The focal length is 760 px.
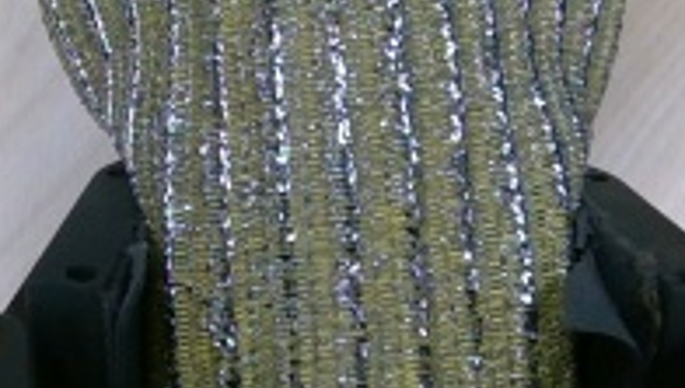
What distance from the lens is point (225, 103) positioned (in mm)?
80

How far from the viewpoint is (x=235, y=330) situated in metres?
0.079

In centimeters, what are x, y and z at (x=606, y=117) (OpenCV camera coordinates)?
(5.8, -1.7, 17.3)

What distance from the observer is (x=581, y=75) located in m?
0.089

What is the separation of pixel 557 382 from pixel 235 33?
0.165 feet

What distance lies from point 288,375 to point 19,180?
10.6 centimetres

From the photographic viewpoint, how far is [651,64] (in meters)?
0.177

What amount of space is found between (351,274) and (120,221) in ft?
0.086

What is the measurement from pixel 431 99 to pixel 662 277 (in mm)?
29

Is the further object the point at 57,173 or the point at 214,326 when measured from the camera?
the point at 57,173

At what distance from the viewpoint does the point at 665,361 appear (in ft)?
0.246

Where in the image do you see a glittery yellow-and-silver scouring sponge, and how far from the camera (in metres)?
[330,106], 0.080 metres

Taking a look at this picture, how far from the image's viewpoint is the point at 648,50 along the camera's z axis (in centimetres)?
17.8

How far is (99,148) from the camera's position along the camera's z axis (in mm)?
163

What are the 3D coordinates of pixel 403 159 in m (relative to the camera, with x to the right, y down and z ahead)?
(0.006, -0.004, 0.081)

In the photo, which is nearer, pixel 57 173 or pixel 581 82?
pixel 581 82

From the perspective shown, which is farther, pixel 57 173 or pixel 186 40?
pixel 57 173

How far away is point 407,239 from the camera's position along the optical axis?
3.17 inches
